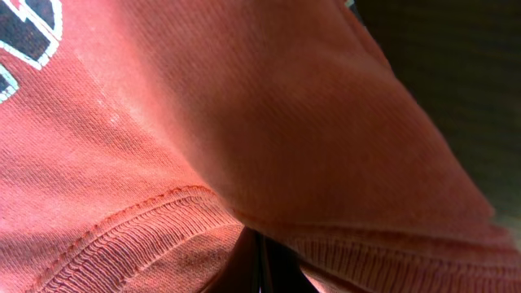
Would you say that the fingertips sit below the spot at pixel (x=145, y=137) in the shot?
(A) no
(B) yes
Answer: (B)
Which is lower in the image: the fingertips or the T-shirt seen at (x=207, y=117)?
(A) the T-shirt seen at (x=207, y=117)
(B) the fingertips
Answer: (B)
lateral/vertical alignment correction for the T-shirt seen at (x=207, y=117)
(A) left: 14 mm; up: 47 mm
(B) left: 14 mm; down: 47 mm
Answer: (A)
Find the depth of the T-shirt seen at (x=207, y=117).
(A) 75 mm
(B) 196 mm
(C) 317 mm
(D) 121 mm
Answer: (A)
